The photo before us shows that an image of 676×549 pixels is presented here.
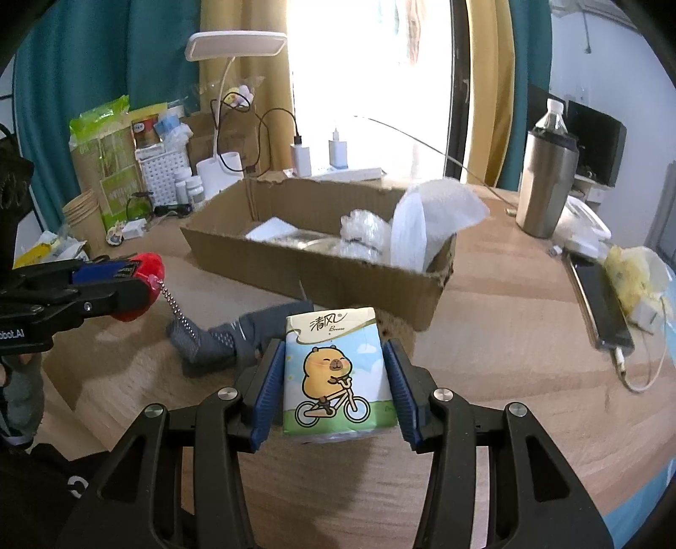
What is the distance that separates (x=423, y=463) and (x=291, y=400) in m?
0.10

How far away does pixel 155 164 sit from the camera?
0.38m

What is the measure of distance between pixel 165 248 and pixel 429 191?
1.176 feet

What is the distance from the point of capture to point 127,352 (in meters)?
0.19

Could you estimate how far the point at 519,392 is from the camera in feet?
0.49

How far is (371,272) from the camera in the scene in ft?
0.58

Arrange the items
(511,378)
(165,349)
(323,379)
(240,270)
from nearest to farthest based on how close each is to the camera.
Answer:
(323,379), (511,378), (165,349), (240,270)

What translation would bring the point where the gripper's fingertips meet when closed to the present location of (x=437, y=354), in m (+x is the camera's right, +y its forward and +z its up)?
(0.081, 0.060, -0.026)

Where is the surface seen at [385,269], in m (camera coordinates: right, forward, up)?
(0.034, 0.171, 0.004)

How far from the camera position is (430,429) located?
2.63 inches

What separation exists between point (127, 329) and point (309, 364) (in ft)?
0.79

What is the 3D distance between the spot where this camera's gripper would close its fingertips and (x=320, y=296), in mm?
99

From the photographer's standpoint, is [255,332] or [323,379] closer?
[323,379]

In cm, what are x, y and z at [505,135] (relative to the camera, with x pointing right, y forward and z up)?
(69.1, 76.8, 56.8)

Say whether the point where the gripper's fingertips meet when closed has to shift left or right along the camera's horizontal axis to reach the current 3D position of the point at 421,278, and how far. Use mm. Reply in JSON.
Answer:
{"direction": "right", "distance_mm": 56}

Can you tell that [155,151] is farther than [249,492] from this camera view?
Yes

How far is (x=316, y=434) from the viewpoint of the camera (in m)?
0.09

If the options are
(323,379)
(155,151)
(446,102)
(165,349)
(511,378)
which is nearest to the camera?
(323,379)

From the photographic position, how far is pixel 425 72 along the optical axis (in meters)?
1.17

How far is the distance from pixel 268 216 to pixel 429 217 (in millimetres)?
222

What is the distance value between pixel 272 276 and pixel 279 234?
8.5cm

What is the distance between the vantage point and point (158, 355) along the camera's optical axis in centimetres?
19.3

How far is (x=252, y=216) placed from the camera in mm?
351

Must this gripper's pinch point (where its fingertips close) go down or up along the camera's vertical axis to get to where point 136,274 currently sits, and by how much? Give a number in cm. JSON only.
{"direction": "up", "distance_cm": 3.7}

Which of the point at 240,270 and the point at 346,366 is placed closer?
the point at 346,366

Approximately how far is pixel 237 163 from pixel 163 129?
175 mm

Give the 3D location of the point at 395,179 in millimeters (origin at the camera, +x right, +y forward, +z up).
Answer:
(125, 500, 199)
